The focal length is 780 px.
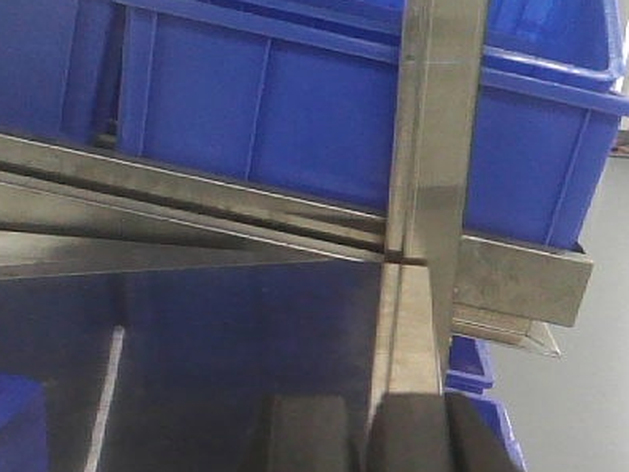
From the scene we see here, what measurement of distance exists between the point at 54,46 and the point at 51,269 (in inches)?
10.05

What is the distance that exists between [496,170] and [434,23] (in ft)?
0.552

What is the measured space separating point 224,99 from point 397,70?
161 millimetres

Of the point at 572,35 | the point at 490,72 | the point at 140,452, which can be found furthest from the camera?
the point at 572,35

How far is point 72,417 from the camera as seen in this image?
42.1cm

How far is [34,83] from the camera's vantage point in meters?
0.785

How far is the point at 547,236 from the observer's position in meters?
0.740

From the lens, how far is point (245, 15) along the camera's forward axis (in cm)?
69.6

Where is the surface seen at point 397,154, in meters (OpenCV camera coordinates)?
(0.070, -0.069, 0.658)

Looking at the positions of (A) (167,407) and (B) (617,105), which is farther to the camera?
(B) (617,105)

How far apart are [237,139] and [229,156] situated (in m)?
0.019

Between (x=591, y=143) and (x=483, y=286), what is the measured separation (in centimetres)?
16.6

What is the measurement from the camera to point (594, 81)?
0.698 metres

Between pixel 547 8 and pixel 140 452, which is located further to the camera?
pixel 547 8

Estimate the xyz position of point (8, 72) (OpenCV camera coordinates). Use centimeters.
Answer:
(-29.4, -15.9, 78.0)

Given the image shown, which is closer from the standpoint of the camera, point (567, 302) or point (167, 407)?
point (167, 407)

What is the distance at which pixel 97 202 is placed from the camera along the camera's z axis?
71.1 centimetres

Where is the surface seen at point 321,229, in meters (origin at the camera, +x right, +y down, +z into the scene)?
(0.007, -0.006, 0.727)

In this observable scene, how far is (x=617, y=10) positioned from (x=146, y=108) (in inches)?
18.73

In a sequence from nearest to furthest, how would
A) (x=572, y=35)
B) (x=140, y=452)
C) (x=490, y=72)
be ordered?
(x=140, y=452) < (x=490, y=72) < (x=572, y=35)

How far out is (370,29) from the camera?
70.1cm

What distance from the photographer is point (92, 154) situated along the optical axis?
2.391 ft

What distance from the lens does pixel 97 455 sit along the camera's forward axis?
38.9 cm
